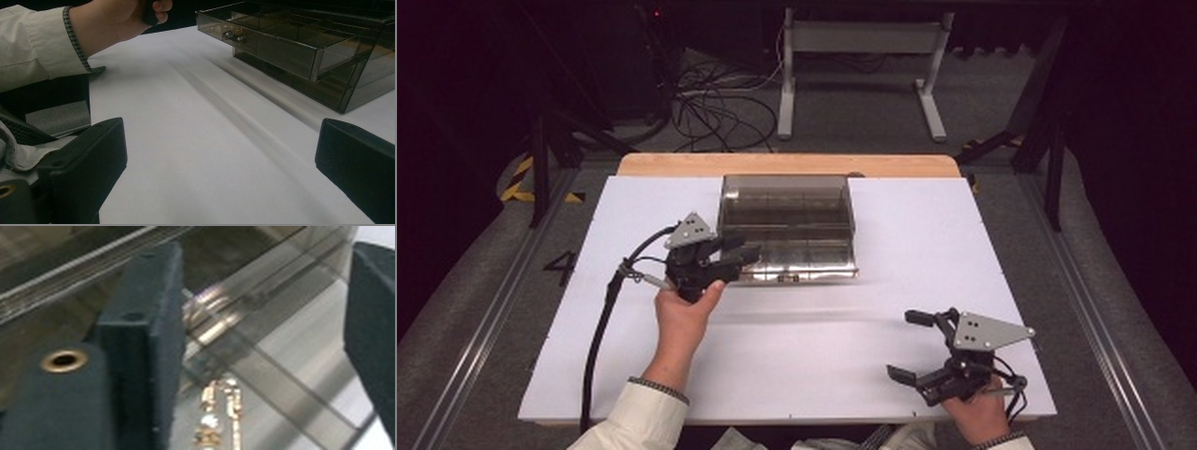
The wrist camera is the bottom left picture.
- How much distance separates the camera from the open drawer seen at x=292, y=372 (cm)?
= 25.9
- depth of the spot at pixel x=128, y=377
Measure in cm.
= 8.5
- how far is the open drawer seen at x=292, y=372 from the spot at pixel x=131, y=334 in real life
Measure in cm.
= 18.8
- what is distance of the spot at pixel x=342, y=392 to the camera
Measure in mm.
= 252
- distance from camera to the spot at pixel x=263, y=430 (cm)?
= 23.4
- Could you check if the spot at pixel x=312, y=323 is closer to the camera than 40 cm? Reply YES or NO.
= YES
